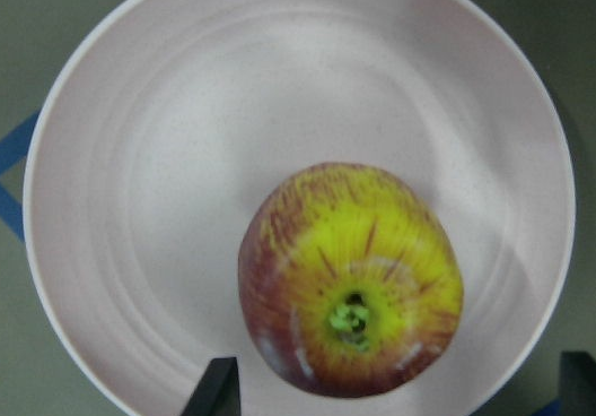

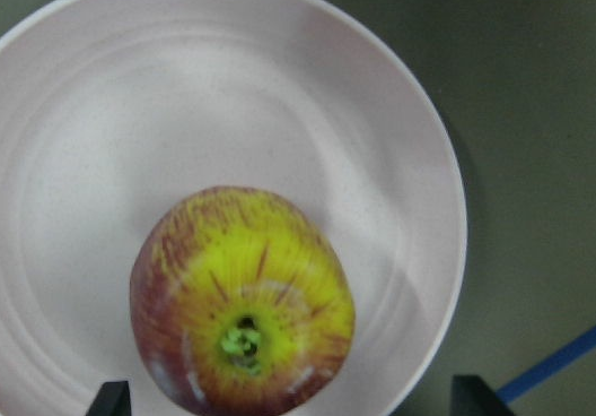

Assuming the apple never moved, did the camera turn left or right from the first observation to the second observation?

Right.

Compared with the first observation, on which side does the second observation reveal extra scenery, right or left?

Right.

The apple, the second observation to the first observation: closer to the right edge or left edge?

Right edge.

